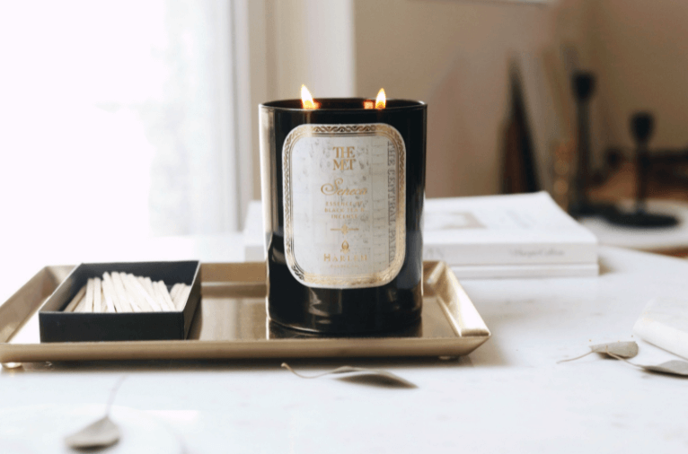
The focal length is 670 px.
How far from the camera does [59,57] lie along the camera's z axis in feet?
3.75

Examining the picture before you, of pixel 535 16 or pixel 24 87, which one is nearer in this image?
pixel 24 87

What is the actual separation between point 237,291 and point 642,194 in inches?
53.7

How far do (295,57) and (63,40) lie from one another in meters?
0.45

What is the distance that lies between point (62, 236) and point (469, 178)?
1064 millimetres

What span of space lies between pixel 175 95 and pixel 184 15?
5.9 inches

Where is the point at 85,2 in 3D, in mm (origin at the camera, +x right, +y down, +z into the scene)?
(-444, -386, 1153)

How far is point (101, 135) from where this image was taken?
3.96 feet

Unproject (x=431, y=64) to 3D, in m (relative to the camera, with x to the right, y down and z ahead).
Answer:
(0.22, -0.41, 1.70)

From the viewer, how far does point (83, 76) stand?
3.84ft

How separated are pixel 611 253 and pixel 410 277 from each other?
1.21ft

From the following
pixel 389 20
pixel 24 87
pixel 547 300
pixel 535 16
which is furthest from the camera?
pixel 535 16

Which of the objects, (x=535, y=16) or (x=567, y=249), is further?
(x=535, y=16)

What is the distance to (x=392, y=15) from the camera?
1593mm

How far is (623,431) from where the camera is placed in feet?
1.02

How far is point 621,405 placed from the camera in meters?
0.34

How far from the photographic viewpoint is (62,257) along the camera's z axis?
68cm

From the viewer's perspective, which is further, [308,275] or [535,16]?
[535,16]

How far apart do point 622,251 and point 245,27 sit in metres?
0.89

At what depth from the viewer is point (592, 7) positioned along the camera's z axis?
213 centimetres

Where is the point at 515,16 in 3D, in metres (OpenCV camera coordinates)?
(0.47, -0.58, 1.86)

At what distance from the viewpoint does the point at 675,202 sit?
1.78m

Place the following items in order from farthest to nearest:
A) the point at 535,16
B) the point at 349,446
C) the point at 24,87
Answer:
the point at 535,16 → the point at 24,87 → the point at 349,446
